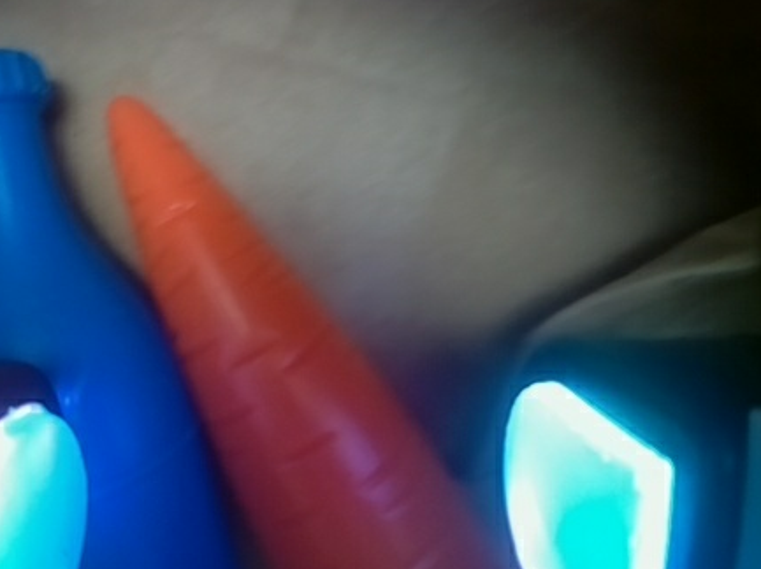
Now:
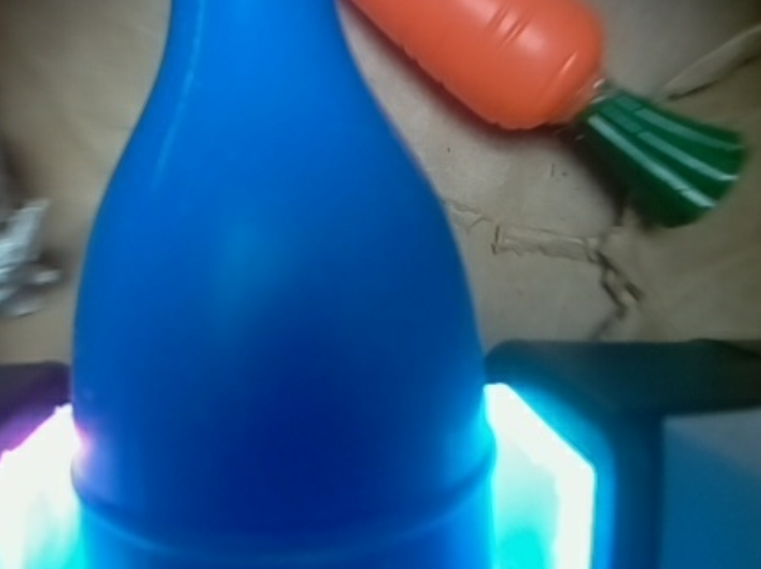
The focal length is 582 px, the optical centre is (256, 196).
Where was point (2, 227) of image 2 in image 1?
out of view
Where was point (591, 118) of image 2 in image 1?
moved
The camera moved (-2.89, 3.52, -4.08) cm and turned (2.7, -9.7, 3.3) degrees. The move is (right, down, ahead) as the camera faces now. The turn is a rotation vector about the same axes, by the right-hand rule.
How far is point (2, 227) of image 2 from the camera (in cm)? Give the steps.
Match in image 1: out of view, so can't triangulate
Depth ≈ 12.9 cm
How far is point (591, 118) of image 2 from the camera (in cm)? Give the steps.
Match in image 1: it moved, so can't triangulate
Depth ≈ 11.2 cm
